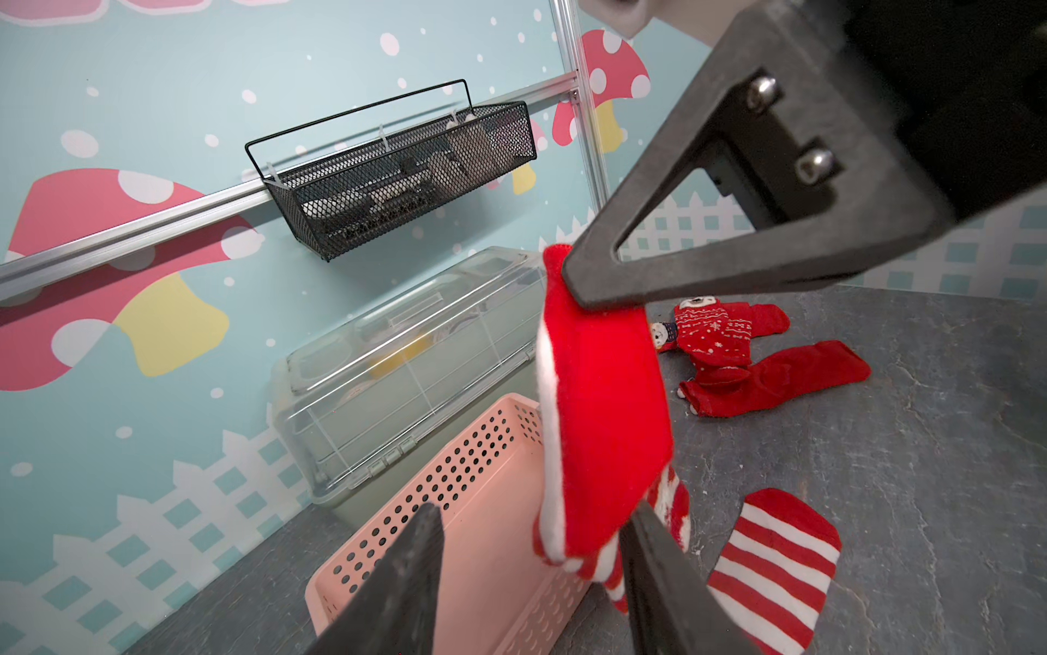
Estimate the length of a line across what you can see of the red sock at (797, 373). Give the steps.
Actual span ≈ 22.0 cm
Endpoints: (690, 401), (859, 358)
Span in pixels = sqrt((859 - 690)^2 + (401 - 358)^2) = 174 px
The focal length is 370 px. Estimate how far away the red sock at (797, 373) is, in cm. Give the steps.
Depth = focal length * actual span / span in pixels = 370 * 22.0 / 174 = 46.8 cm
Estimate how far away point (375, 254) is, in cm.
64.1
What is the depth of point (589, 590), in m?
0.354
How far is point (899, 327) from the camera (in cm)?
50.5
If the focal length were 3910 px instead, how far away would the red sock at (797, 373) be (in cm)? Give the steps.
Depth = focal length * actual span / span in pixels = 3910 * 22.0 / 174 = 494.4 cm
